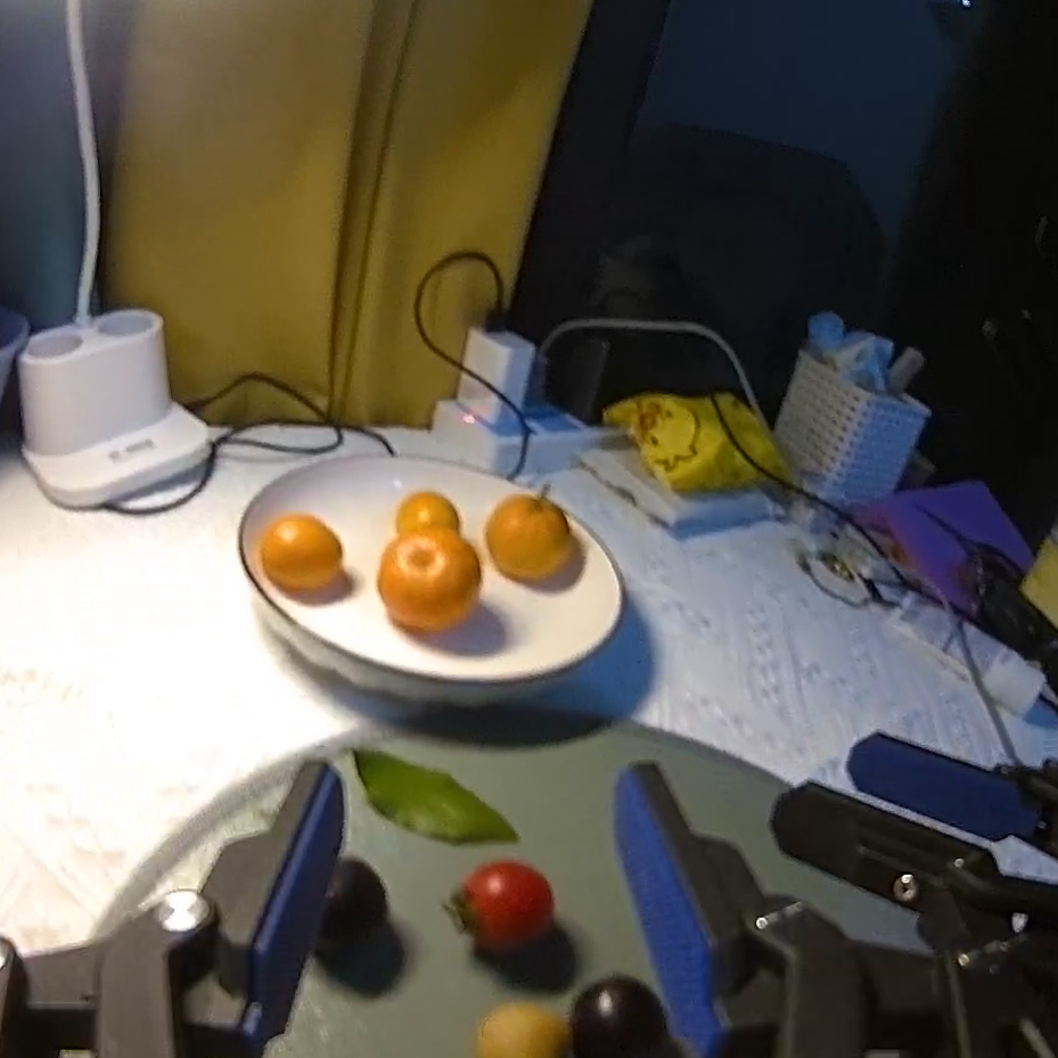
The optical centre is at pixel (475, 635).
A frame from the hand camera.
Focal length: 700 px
**Tell me the x, y and z of the lit desk lamp as seen from the camera, in m, with x right, y down, z forward.**
[-0.212, -0.101, 0.352]

**Camera-frame coordinates of the green leaf (x right, y down, z forward), in m?**
[-0.015, 0.064, 0.233]

